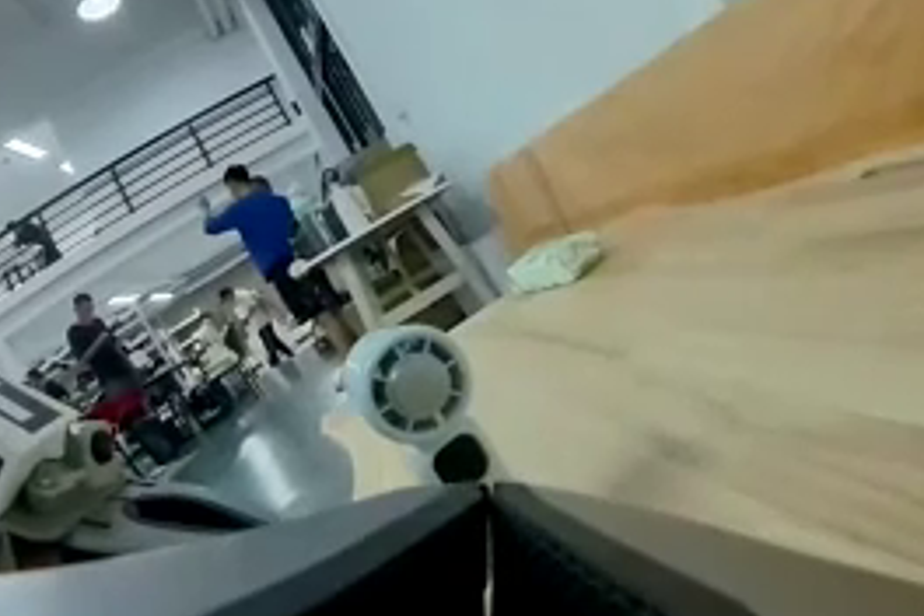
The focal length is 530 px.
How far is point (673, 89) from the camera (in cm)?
86.6
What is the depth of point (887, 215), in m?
0.450
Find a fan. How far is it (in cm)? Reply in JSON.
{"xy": [411, 386], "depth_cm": 25.8}
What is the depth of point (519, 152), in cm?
150.7
